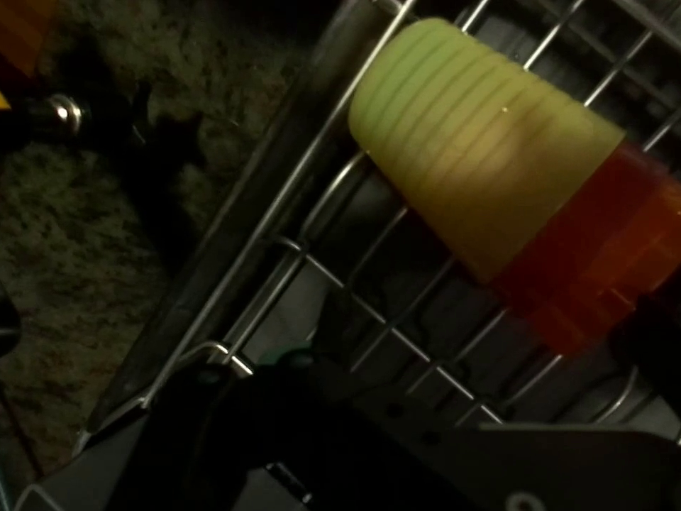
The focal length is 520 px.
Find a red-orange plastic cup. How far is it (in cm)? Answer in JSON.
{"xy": [608, 248], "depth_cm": 17.2}
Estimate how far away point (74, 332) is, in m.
0.420
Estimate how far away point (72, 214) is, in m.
0.388
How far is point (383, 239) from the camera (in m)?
0.275
